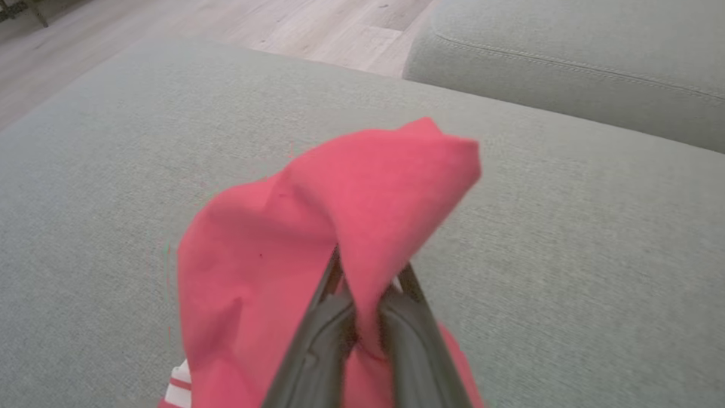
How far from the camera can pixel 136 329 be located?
0.815ft

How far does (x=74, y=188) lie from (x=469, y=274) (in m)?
0.361

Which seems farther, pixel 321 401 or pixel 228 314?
pixel 228 314

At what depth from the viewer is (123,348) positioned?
0.795ft

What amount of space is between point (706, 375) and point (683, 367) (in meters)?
0.012

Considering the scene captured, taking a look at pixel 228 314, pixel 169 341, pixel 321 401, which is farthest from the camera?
pixel 169 341

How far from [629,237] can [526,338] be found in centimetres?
11.1

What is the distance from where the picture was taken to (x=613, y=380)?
195 millimetres

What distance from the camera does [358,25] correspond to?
130.2 centimetres

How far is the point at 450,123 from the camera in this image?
353mm

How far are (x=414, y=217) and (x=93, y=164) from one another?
1.310 ft

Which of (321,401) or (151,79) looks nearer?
(321,401)

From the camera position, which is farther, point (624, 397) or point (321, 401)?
point (624, 397)

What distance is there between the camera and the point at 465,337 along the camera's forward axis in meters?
0.218

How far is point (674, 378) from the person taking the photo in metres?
0.193

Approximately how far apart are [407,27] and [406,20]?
0.046 meters

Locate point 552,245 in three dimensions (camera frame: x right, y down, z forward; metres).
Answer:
(0.130, 0.028, 0.251)

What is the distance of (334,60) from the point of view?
1.166 metres

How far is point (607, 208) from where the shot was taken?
26.9cm

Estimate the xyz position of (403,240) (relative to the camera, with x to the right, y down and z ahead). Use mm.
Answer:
(9, 8, 81)

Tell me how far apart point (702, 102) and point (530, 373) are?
0.433 metres

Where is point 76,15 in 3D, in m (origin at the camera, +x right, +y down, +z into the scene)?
(-1.268, -0.837, 1.630)

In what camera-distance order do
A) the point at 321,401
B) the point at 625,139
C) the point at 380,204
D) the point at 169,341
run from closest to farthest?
the point at 321,401, the point at 380,204, the point at 169,341, the point at 625,139
